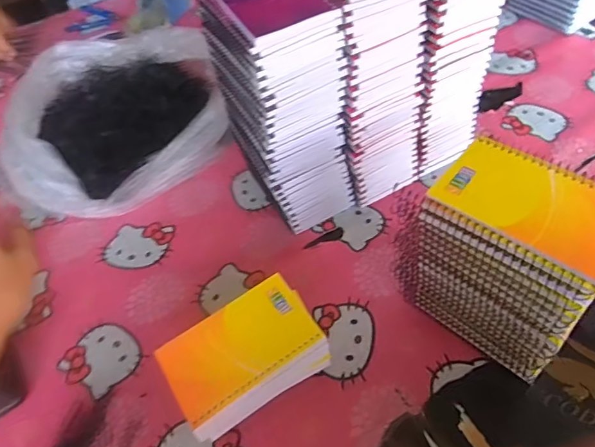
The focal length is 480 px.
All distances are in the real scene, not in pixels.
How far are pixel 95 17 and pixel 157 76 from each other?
1.578 ft

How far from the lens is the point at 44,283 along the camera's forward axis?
616mm

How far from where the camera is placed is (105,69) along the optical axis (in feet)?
2.457

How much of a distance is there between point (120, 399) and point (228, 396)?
0.524ft

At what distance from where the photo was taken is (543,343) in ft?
1.258

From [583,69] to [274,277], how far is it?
0.620m

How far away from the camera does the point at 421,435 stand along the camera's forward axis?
45.3 cm

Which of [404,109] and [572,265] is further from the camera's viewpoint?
[404,109]

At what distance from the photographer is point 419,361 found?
0.493 meters

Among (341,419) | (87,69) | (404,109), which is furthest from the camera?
(87,69)

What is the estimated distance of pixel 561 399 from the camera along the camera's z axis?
1.499 feet

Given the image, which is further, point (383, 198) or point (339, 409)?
point (383, 198)

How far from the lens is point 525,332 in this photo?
0.392 meters

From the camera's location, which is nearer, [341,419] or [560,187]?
[560,187]

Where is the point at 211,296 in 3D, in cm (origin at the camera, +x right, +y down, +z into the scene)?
(-9.9, 8.3, 57.3)

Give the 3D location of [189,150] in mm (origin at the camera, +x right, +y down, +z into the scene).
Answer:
(-146, -101, 656)

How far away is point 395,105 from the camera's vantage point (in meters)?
0.522

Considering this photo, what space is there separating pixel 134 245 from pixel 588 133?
63.6 cm

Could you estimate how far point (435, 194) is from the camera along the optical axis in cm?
36.7

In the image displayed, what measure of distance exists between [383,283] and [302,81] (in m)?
0.248

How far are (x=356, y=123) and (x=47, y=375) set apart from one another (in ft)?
1.395

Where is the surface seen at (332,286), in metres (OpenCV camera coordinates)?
(0.041, 0.071, 0.560)

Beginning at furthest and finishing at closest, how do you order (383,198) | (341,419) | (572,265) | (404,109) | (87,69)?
(87,69), (383,198), (404,109), (341,419), (572,265)
